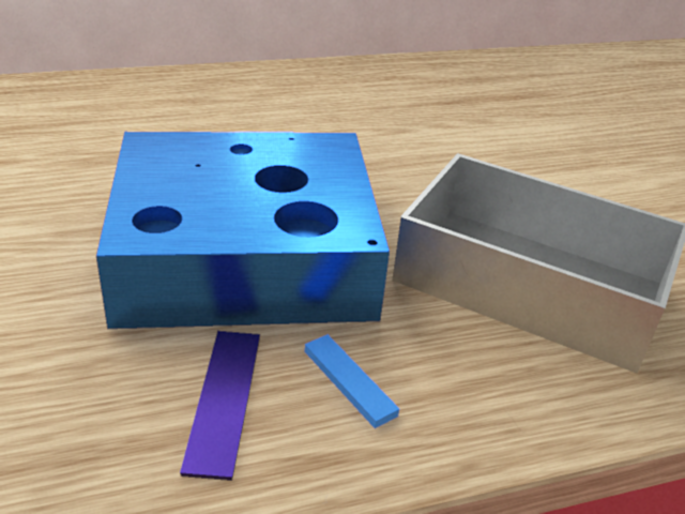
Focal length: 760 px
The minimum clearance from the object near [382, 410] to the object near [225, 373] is 2.8 centimeters.
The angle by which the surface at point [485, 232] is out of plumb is 90 degrees.
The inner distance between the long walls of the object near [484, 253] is 9.4 centimeters.
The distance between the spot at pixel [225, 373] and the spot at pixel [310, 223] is 11.6 centimeters.
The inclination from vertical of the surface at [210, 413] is 90 degrees.
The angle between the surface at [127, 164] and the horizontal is 0 degrees.
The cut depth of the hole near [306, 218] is 1.4 centimeters.
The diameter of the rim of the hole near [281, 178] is 3.7 centimeters.
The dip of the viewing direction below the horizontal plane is 37 degrees.
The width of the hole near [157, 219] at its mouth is 3.0 centimeters.
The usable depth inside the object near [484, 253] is 4.9 centimeters.
